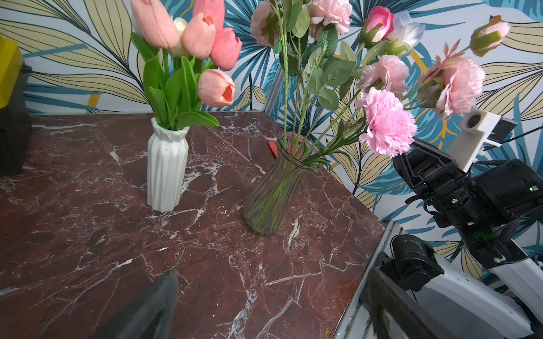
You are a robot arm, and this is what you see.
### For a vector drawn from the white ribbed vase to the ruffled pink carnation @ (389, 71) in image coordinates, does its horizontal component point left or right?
Right.

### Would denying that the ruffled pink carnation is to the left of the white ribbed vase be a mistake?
No.

